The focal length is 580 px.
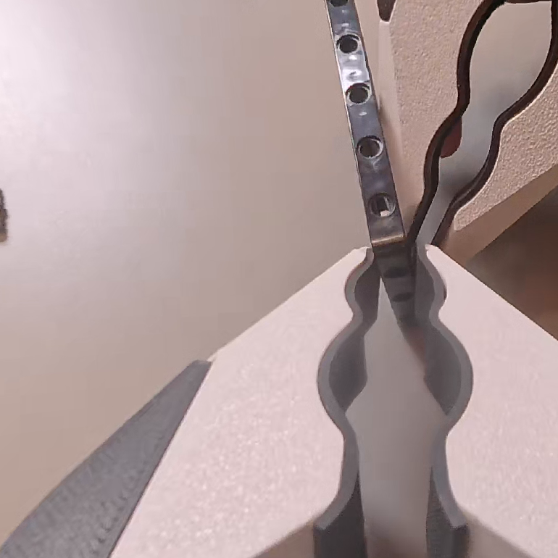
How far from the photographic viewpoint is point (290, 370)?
0.310 ft

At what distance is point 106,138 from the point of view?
20.5cm

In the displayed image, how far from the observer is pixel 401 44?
137 millimetres

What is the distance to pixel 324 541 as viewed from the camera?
0.068 meters

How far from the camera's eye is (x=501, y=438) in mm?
76

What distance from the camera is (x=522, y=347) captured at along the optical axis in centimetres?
9.2

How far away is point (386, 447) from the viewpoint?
0.160m
